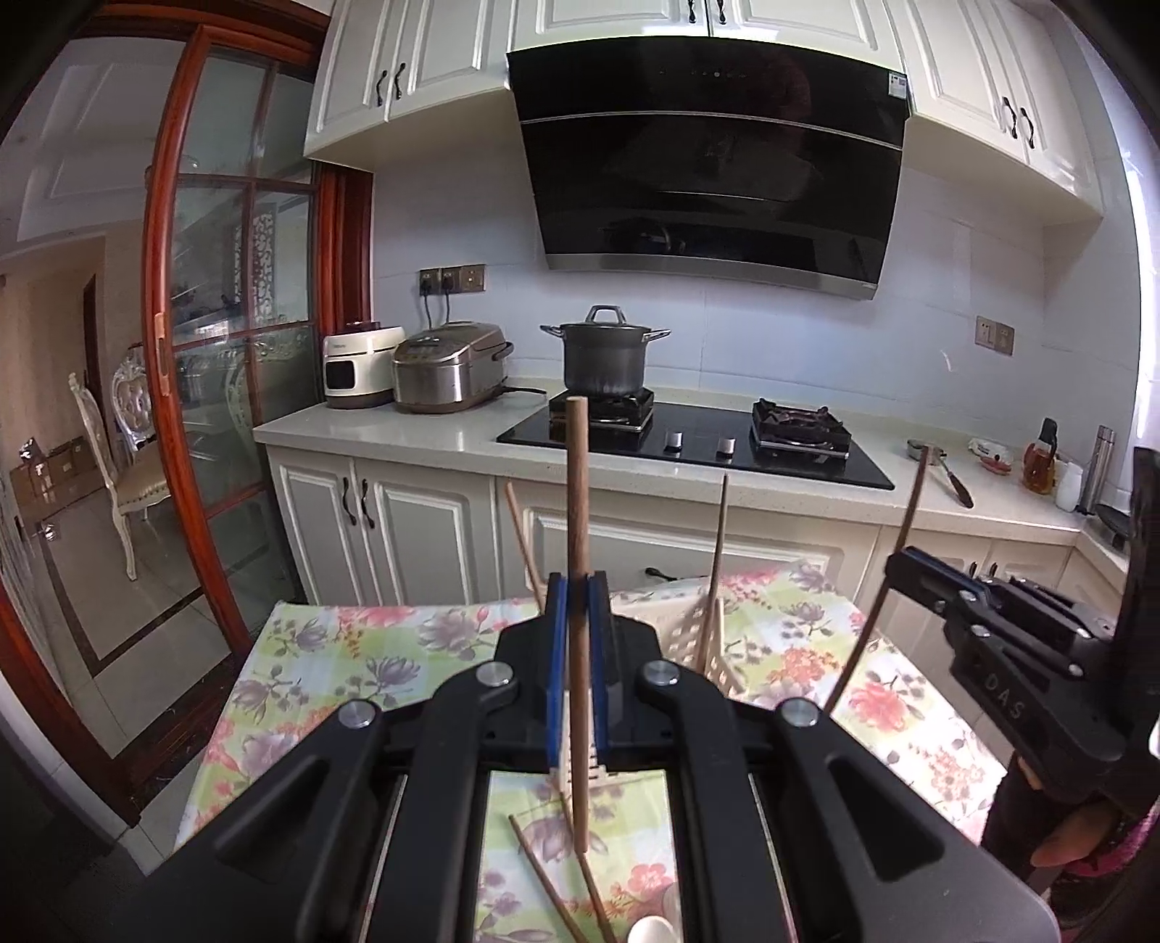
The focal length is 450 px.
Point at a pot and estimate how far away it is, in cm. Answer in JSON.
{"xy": [602, 352], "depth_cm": 93.2}
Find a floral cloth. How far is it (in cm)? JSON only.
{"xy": [787, 636], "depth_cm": 49.7}
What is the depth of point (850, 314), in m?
1.041
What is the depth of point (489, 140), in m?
1.065
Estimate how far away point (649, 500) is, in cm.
79.0
